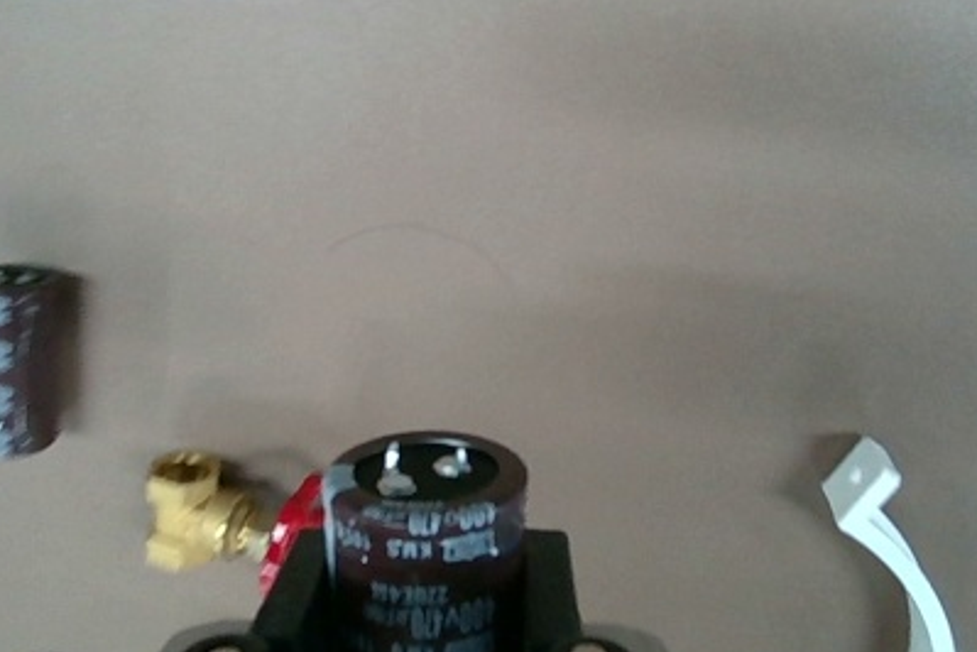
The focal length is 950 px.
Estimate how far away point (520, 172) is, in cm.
31.3
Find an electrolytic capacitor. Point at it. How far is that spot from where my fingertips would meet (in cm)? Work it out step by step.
Where the fingertips would meet: at (428, 617), depth ≈ 16.4 cm
Electrolytic capacitor: at (20, 307), depth ≈ 31.2 cm
Ahead = object depth - fingertip depth = 31.2 - 16.4 = 14.8 cm
Right of the fingertips ≈ -14.4 cm
Down from the fingertips ≈ -4.6 cm
Distance = sqrt(ahead^2 + right^2 + down^2) = sqrt(14.8^2 + (-14.4)^2 + (-4.6)^2) = 21.2 cm
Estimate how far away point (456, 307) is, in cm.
32.7
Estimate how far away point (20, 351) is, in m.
0.32
